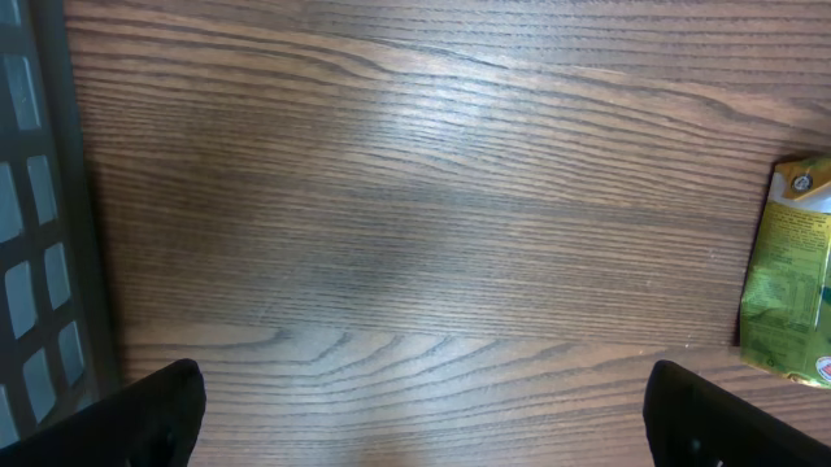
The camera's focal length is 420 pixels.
- If the gripper moves 0.2 m in the direction it points, is it still short of the green packet at (786, 297), or not? Write 1 for yes and 0 for no.
- 0
- Do you need to move left to be aligned with the green packet at (786, 297)? Write 1 for yes and 0 for no.
- 0
